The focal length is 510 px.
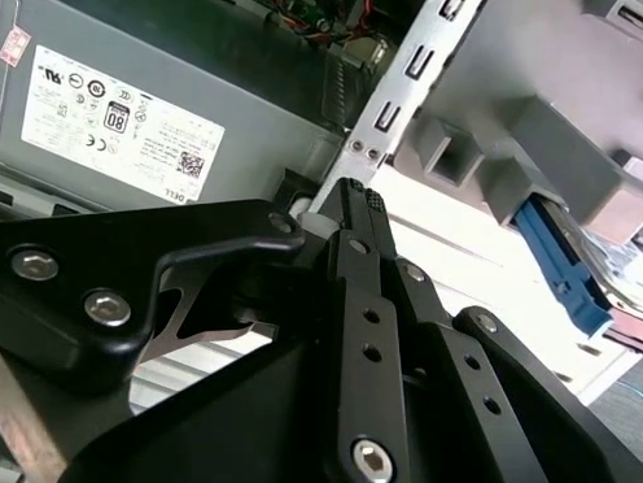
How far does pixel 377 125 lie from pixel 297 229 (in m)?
0.088

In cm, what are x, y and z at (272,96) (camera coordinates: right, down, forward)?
(-2.0, -5.9, 20.9)

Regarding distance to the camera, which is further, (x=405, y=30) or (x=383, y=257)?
(x=405, y=30)

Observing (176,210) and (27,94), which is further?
(27,94)

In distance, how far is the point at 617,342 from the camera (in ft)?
0.882

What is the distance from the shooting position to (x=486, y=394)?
3.31 inches

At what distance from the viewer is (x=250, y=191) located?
0.733 ft

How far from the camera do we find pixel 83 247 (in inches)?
3.22

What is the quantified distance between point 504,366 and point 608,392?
183.5 centimetres

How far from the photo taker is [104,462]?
57 millimetres

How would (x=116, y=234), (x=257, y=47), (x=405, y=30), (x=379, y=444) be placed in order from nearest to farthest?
1. (x=379, y=444)
2. (x=116, y=234)
3. (x=405, y=30)
4. (x=257, y=47)

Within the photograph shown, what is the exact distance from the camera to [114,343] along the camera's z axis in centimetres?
6.8

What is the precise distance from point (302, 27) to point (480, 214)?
0.198 metres

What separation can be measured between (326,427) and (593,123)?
1.194ft

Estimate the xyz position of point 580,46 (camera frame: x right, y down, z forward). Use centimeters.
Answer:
(16.8, -12.7, 33.2)

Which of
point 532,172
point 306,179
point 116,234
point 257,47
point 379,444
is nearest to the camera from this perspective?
point 379,444

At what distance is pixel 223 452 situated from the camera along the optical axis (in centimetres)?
6.4

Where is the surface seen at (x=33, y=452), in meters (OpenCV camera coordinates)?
(-0.038, 0.028, 0.066)

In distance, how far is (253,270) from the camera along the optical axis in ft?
0.354

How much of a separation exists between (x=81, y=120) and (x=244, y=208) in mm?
132

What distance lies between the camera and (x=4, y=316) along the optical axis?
69 millimetres

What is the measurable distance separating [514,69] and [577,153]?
9.3cm

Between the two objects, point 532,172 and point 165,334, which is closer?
point 165,334
